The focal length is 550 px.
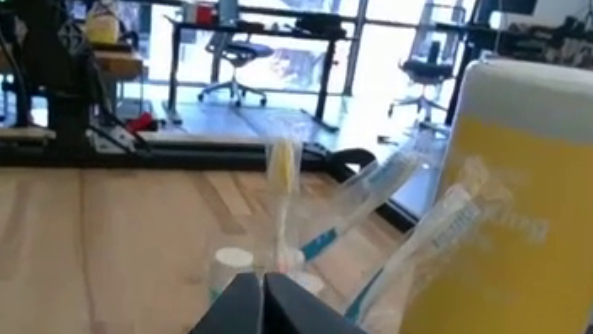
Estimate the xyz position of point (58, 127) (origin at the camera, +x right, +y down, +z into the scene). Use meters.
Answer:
(-0.302, -0.051, 0.665)

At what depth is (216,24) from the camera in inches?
172.26

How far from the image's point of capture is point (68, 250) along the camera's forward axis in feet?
1.537

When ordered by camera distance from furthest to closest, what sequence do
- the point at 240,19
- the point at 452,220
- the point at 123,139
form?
the point at 240,19 → the point at 123,139 → the point at 452,220

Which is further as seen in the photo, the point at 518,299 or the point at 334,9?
the point at 334,9

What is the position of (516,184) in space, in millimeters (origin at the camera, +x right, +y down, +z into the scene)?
(112, 10, 300)

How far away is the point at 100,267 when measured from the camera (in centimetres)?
45.0

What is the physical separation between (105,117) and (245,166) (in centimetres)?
19.9

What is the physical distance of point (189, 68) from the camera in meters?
4.579

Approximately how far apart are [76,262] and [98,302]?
0.222 feet

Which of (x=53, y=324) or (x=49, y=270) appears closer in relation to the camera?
(x=53, y=324)

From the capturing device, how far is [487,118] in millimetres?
312

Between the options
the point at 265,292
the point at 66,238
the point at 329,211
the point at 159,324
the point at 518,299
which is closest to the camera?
the point at 265,292

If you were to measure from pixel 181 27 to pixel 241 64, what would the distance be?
58.6 centimetres

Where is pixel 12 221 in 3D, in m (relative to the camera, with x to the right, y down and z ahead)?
(-0.276, 0.052, 0.498)

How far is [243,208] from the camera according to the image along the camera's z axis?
627 millimetres

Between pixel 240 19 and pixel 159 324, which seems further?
pixel 240 19

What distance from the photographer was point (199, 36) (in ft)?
14.822

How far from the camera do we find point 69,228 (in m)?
0.508

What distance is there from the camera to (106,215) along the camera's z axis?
21.65 inches

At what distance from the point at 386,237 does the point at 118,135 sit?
36.4cm

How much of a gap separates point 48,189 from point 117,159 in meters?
0.112
